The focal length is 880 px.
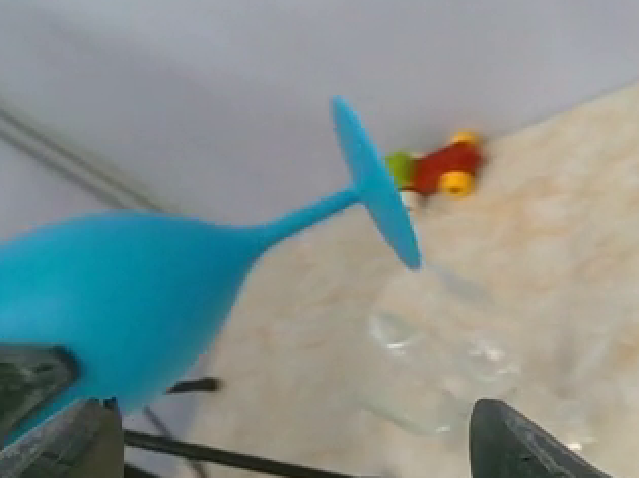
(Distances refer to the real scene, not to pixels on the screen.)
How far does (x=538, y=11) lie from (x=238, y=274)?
47.9cm

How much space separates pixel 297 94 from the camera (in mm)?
873

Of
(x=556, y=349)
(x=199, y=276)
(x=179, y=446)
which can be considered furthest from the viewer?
(x=179, y=446)

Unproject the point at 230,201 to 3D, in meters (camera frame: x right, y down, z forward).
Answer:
(-0.108, -0.044, 1.062)

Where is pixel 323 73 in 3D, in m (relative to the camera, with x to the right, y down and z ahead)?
(0.004, -0.154, 0.837)

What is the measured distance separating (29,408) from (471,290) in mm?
507

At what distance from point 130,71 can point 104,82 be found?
0.144 feet

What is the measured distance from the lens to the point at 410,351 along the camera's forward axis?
737 millimetres

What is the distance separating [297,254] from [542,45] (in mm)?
400

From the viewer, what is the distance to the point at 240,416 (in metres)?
0.941

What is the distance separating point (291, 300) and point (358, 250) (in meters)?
0.107

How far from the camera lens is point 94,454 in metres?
0.127

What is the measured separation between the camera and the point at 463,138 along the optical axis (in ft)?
2.822

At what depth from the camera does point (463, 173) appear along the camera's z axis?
82.7 cm

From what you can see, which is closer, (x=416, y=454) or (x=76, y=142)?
(x=416, y=454)

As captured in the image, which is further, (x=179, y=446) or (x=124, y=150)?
(x=124, y=150)

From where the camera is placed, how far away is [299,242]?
3.413 ft

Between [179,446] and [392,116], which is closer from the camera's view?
[179,446]

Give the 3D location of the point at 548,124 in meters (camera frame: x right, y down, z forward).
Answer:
(0.207, -0.103, 0.804)

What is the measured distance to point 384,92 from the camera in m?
0.839

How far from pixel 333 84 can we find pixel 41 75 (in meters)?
0.322

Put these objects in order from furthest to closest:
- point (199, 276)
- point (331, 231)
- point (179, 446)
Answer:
point (331, 231)
point (179, 446)
point (199, 276)

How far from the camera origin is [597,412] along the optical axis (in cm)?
59.9
